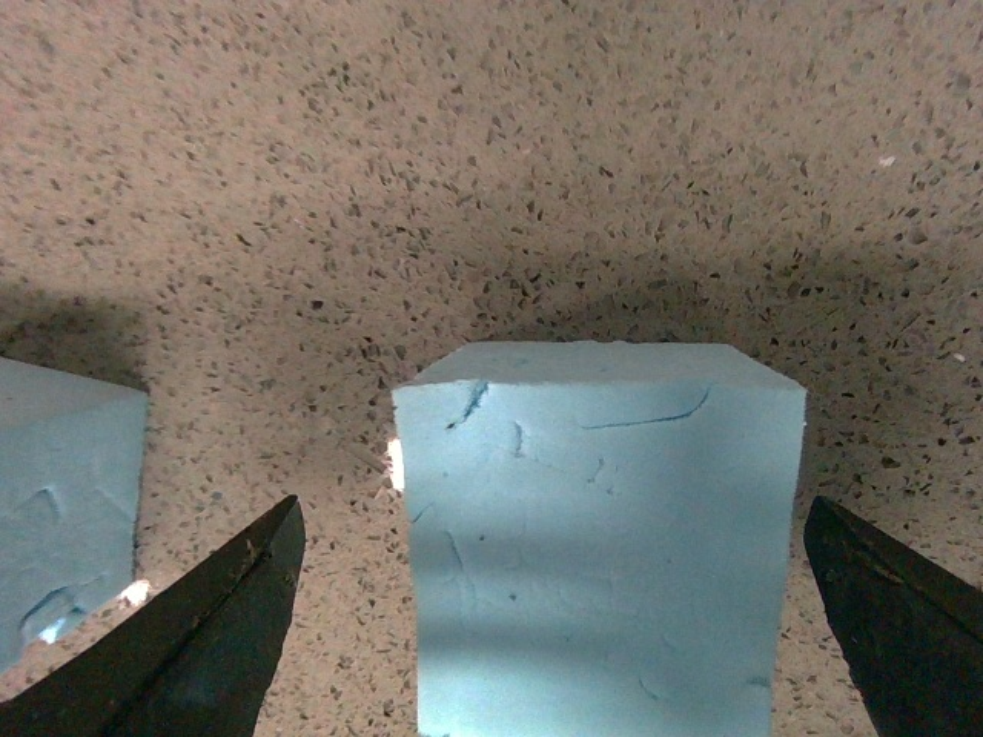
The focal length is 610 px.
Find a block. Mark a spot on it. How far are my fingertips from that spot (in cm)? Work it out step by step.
Where the fingertips would meet: at (540, 513), depth: about 10.0 cm
Block: at (602, 487), depth: about 8.3 cm
Forward = object depth - fingertip depth = 8.3 - 10.0 = -1.7 cm
Right of the fingertips: about 0.7 cm
Down from the fingertips: about -0.7 cm
Distance = sqrt(forward^2 + right^2 + down^2) = sqrt((-1.7)^2 + 0.7^2 + (-0.7)^2) = 2.0 cm
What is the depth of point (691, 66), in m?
0.128
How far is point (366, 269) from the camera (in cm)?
14.7
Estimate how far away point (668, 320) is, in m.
0.137
